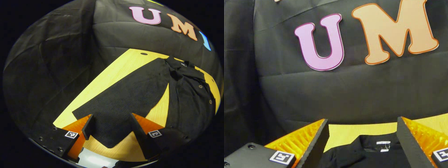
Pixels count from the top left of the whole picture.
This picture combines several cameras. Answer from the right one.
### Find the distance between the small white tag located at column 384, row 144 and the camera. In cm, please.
51.8

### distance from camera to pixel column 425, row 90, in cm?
61.1

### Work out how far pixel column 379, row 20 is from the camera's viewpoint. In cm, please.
62.1

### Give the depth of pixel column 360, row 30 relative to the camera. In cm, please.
67.3

